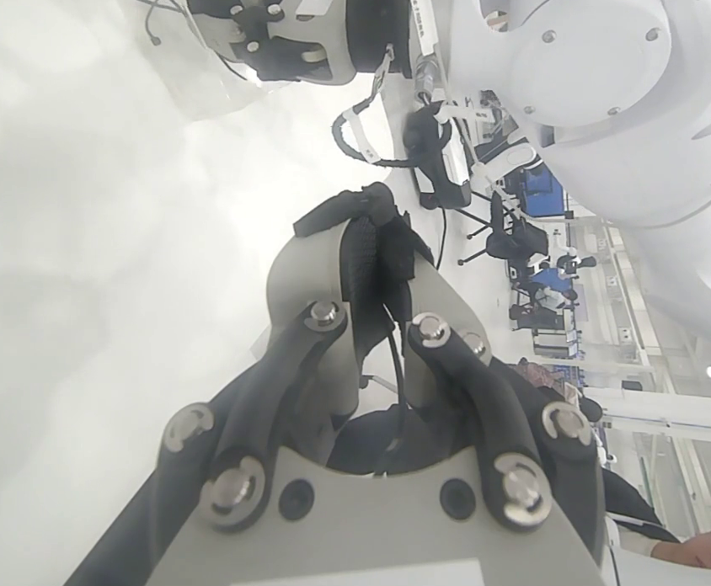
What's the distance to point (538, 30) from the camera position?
Roughly 156 mm from the viewpoint.
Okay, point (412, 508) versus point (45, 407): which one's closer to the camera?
Point (412, 508), it seems.
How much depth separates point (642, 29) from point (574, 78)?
Estimated 27 mm.
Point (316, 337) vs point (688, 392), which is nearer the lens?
Pretty sure it's point (316, 337).
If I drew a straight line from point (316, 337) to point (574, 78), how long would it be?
Estimated: 189 mm.
